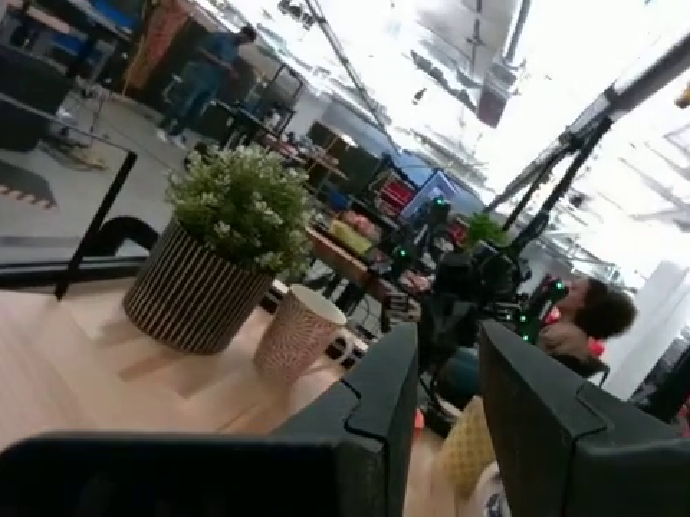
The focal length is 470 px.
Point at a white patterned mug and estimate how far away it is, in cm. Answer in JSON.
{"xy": [308, 323], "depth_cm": 56.6}
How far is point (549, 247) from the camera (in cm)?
505.0
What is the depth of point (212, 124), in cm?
523.9
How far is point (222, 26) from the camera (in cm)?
511.9
